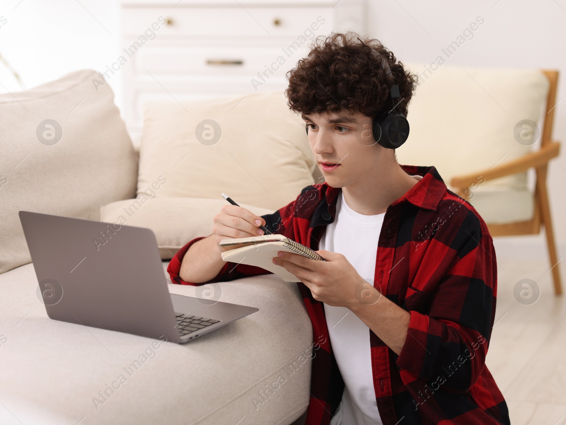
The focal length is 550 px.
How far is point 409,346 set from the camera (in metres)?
0.89

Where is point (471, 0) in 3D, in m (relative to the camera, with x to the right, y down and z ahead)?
(1.07, -1.20, 3.12)

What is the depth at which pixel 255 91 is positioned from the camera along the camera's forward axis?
3162mm

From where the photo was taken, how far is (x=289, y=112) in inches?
64.1

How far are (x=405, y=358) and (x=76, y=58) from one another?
11.4 ft

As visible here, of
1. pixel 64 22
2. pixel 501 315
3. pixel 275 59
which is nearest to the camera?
pixel 501 315

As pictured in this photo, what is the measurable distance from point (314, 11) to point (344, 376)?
7.90 feet

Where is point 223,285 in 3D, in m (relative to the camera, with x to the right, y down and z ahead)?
(-0.12, 0.15, 1.11)

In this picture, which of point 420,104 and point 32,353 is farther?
point 420,104

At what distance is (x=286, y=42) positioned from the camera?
3068 mm

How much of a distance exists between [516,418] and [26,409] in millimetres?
1309

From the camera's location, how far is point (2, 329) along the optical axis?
2.91ft

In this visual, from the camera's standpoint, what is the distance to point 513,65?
3.09 metres

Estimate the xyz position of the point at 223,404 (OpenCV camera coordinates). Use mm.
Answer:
(-87, 278, 803)

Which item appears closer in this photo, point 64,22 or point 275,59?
point 275,59

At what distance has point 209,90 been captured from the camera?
10.5ft

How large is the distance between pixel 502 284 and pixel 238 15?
2.02m

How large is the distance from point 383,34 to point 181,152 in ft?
7.01

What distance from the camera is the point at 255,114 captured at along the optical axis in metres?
1.62

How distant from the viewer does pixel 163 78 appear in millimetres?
3239

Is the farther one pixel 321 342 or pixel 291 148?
pixel 291 148

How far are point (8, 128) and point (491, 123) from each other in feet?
6.63

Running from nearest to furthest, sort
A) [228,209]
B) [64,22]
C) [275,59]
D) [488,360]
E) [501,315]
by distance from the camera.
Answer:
1. [228,209]
2. [488,360]
3. [501,315]
4. [275,59]
5. [64,22]
